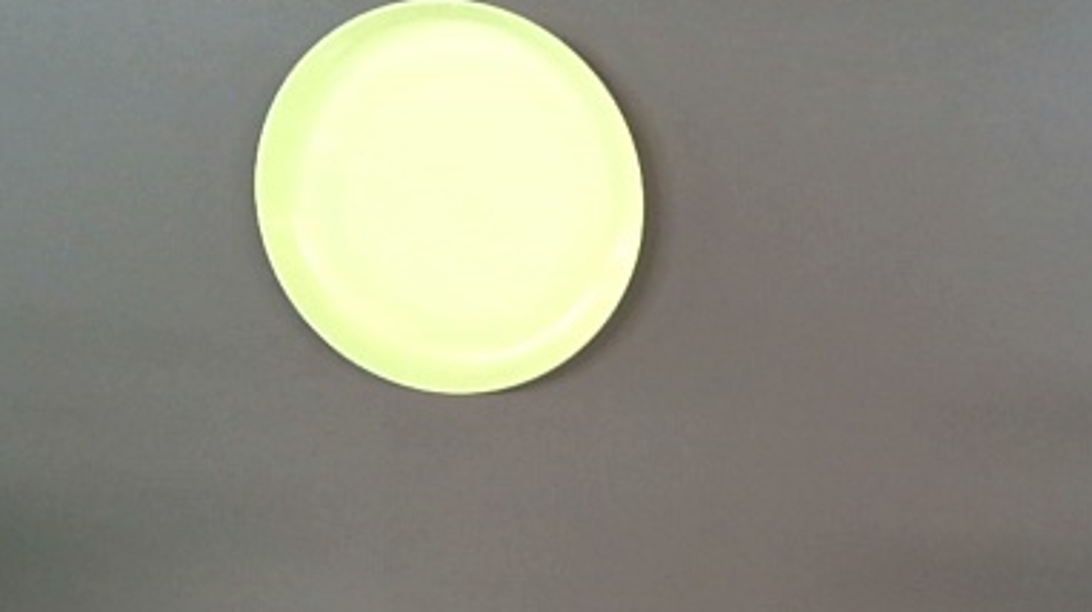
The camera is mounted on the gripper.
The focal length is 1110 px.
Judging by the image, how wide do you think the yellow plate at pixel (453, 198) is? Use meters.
about 0.187 meters
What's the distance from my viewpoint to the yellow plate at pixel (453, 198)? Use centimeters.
about 54.1 centimeters
